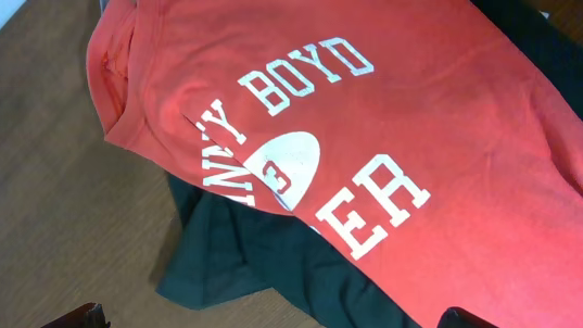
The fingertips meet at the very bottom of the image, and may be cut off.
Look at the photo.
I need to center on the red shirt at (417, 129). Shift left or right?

right

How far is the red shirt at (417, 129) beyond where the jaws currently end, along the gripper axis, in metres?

approximately 0.195 metres

